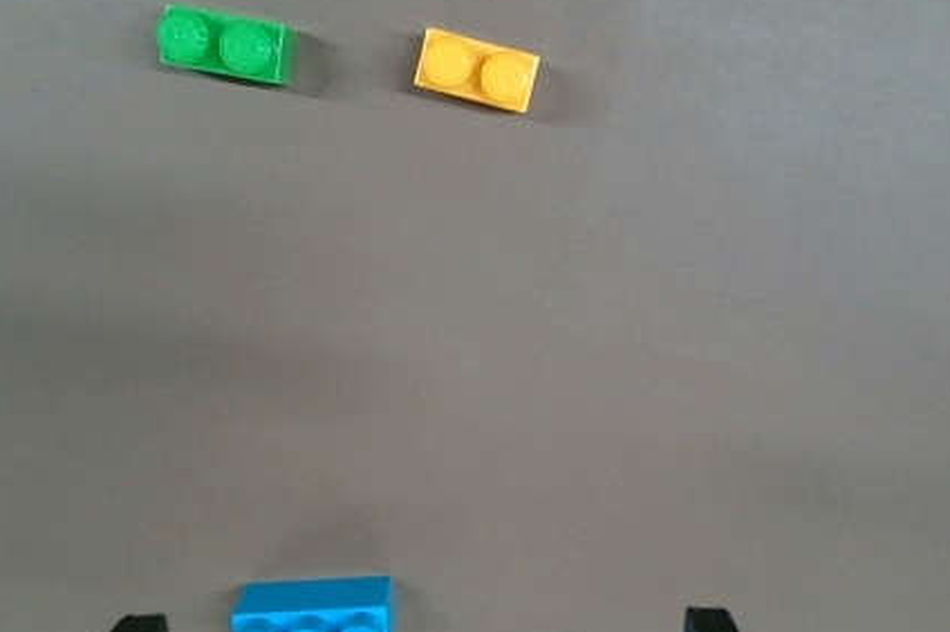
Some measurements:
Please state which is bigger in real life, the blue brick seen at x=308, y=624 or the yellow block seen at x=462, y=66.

The blue brick

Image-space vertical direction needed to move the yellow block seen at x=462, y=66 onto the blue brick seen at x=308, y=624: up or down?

Down

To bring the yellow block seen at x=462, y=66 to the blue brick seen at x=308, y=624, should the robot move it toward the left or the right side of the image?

Left

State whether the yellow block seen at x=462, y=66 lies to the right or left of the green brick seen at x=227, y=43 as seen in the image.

Right

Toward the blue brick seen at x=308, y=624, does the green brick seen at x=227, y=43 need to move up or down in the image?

Down

